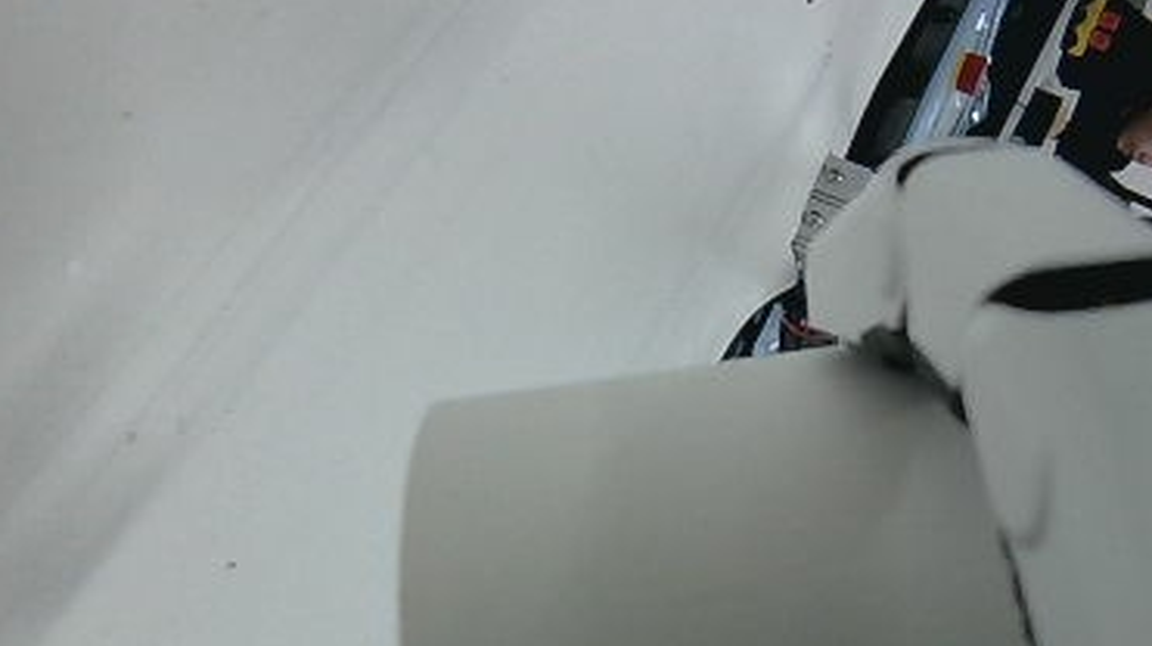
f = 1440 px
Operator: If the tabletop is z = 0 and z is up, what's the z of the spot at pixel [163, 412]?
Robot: 0 mm.
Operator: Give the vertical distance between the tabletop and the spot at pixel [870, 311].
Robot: 135 mm.
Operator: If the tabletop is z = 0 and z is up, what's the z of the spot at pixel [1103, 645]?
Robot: 161 mm.
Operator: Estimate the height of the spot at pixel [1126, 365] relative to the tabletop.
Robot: 156 mm.
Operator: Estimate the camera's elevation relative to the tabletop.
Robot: 151 mm.
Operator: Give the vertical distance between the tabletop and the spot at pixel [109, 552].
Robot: 0 mm.
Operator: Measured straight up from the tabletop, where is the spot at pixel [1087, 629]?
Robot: 160 mm.
